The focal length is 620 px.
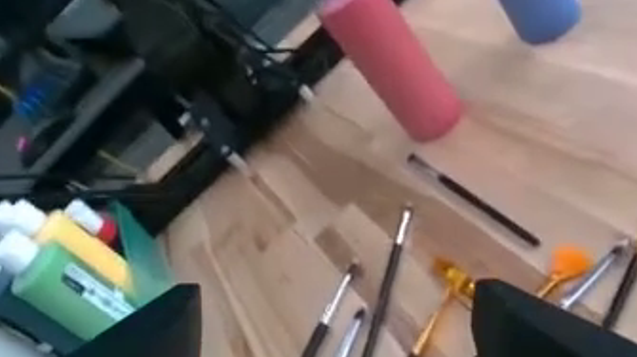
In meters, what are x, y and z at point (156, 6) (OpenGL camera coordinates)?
(-0.158, 0.167, -0.598)

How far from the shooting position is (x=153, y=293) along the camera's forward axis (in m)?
0.52

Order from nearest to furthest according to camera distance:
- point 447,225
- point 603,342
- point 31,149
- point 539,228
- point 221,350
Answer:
point 603,342, point 539,228, point 447,225, point 221,350, point 31,149

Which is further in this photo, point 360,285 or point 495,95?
point 495,95

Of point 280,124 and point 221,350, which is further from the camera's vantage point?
point 280,124

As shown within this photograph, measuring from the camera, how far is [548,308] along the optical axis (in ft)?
0.31

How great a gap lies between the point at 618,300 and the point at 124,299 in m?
0.35

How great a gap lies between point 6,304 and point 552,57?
1.510ft

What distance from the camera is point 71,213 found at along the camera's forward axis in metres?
0.60

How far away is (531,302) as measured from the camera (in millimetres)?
96

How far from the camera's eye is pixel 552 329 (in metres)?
0.09

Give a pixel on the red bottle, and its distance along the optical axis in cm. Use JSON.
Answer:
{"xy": [392, 46], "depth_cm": 44.6}

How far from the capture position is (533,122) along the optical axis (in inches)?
17.18

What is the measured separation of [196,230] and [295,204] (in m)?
0.14

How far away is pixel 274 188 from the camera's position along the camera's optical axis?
0.60 meters

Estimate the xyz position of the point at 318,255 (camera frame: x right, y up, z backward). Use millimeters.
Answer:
(-1, -61, -484)

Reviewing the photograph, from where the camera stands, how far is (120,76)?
3.454ft

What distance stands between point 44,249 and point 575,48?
0.42 metres
